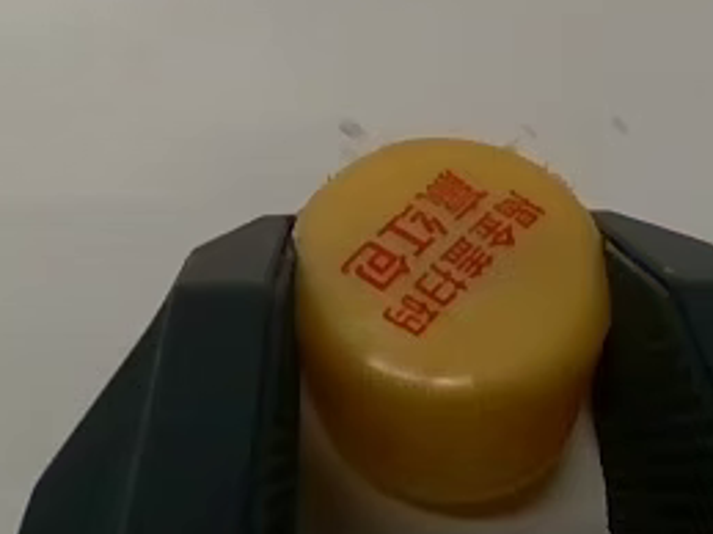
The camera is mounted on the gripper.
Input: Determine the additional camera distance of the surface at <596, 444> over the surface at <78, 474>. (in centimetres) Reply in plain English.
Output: That's about 3.4 cm.
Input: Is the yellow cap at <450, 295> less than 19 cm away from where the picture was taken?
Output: Yes.
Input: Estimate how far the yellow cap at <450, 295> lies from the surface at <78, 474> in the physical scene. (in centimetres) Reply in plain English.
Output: approx 3.2 cm
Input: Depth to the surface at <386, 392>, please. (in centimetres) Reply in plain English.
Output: The camera is 8.3 cm from the surface at <386, 392>.
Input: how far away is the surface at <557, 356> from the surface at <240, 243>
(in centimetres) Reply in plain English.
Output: About 2.7 cm.
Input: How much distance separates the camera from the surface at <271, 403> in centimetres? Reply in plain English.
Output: The camera is 7.1 cm from the surface at <271, 403>.
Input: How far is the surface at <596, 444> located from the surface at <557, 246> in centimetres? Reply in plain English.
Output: Close to 2.3 cm.
